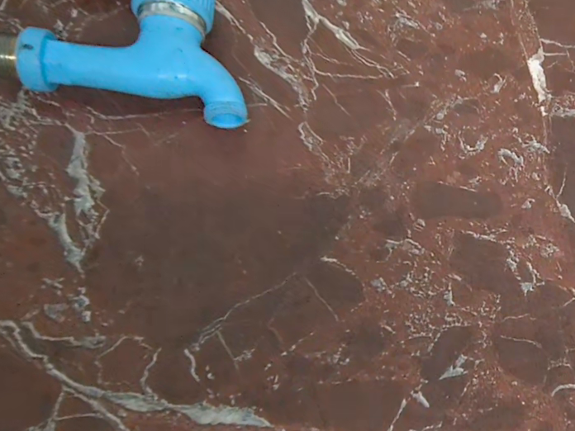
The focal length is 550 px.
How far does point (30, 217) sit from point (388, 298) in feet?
0.531

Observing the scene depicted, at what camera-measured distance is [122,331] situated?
279mm

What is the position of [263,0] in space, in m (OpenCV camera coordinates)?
(-0.009, -0.121, 0.361)

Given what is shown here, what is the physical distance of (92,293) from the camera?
287 mm

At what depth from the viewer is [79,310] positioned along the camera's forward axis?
0.284m

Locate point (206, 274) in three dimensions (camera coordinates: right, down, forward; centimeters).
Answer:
(-3.2, 2.6, 28.9)

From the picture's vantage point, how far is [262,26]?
1.158 feet

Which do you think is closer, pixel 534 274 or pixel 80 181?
pixel 534 274

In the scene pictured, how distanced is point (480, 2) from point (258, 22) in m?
0.148

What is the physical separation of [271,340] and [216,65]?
13.4cm

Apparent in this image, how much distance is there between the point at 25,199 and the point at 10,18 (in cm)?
9.9

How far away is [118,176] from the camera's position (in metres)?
0.311

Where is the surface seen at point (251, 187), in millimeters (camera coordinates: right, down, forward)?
(-14, -13, 308)

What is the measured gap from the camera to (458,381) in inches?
10.31

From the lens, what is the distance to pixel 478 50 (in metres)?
0.351

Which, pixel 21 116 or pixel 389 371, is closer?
pixel 389 371

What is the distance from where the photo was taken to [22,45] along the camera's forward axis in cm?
30.8

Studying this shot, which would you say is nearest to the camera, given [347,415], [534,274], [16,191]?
[347,415]

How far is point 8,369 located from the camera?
0.274m

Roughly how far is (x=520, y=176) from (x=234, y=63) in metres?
0.173

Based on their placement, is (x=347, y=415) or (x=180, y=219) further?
(x=180, y=219)

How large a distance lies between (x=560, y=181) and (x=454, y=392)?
140 mm

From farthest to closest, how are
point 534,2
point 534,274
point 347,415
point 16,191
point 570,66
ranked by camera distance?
point 534,2 → point 570,66 → point 16,191 → point 534,274 → point 347,415
